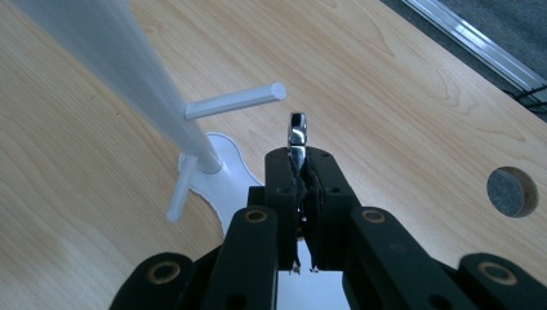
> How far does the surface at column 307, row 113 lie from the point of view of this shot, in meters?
approximately 0.280 m
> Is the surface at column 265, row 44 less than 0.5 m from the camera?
yes
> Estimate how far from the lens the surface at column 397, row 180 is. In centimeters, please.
approximately 26.7 cm
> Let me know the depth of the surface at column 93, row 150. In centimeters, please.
approximately 26.6 cm
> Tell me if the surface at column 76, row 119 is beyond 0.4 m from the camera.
no
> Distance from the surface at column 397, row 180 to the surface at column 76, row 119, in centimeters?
approximately 31.7 cm
